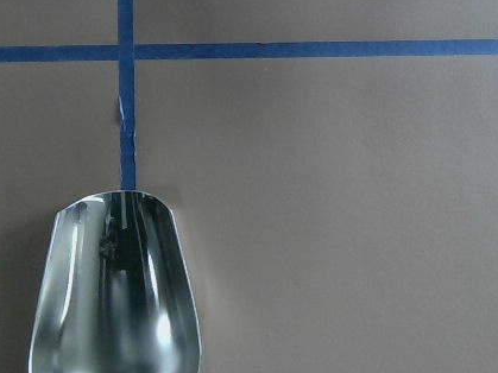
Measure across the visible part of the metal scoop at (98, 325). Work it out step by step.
Actual size ≈ 9.7 cm
Edges: (36, 314), (199, 343)
Apparent size = √((199 - 36)² + (343 - 314)²) = 166 px
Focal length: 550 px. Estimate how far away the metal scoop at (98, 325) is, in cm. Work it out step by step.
Depth = focal length · actual size / apparent size = 550 · 9.7 / 166 = 32.1 cm
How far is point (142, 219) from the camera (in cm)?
34.4
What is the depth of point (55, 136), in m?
0.35
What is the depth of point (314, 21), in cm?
36.0
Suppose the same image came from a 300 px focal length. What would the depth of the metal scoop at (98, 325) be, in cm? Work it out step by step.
Depth = focal length · actual size / apparent size = 300 · 9.7 / 166 = 17.5 cm
